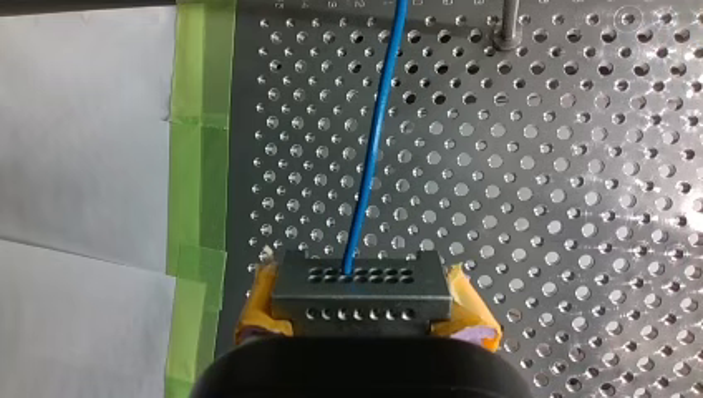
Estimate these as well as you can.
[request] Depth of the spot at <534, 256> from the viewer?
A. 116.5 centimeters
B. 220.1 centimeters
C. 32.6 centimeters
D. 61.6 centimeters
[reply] C
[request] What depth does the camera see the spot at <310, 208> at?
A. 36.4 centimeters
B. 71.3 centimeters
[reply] A
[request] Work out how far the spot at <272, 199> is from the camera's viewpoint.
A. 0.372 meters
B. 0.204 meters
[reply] A
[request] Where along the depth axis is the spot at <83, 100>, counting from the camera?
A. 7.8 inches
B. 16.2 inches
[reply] B
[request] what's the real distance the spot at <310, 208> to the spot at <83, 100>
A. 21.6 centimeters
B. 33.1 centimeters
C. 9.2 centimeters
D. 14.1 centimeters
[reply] A
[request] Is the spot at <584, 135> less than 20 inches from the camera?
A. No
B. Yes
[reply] B
